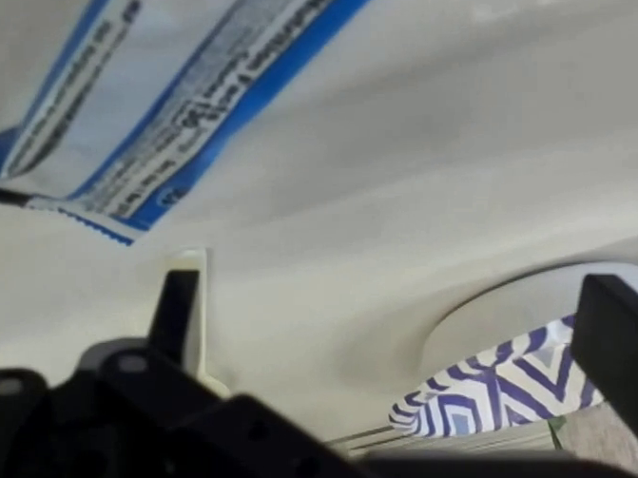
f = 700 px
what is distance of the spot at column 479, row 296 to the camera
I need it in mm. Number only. 294
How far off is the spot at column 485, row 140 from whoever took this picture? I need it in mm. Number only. 194
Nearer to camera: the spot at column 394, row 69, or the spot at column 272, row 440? spot at column 272, row 440
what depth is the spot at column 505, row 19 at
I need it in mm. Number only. 154
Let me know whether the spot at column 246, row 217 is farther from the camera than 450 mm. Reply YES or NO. NO
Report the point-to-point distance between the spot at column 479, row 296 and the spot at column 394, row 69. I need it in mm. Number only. 156
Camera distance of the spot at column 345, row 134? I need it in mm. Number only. 176
